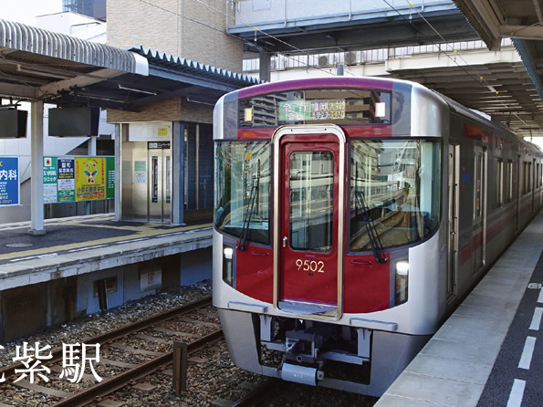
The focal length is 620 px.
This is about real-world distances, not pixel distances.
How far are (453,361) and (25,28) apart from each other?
24.6 ft

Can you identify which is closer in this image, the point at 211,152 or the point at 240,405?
the point at 240,405

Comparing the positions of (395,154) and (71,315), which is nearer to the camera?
(395,154)

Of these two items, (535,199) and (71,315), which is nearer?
(71,315)

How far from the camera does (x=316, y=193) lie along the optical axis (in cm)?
594

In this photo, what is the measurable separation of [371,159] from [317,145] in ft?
1.79

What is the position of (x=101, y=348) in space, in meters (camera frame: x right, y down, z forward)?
(-2.34, 1.99, 8.43)

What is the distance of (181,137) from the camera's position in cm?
1441

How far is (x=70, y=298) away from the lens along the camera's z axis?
391 inches

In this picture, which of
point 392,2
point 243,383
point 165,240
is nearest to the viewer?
point 243,383

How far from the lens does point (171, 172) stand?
1479 cm

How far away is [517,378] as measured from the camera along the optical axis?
5.23m

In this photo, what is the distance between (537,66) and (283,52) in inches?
443

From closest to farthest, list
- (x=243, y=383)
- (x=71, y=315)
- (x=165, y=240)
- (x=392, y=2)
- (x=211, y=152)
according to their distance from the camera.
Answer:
(x=243, y=383)
(x=71, y=315)
(x=165, y=240)
(x=211, y=152)
(x=392, y=2)

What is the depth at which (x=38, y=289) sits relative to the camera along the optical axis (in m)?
9.22

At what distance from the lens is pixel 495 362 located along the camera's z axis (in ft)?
18.4

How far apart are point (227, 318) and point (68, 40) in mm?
5810

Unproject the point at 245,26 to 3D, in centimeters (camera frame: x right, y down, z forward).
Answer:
(-86, -594, 2073)

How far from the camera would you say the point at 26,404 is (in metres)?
6.45

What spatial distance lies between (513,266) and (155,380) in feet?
22.1

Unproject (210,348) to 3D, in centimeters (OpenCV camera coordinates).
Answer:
(-84, 198, 844)

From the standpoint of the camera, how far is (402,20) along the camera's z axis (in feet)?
61.2

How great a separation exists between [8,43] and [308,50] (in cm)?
1447
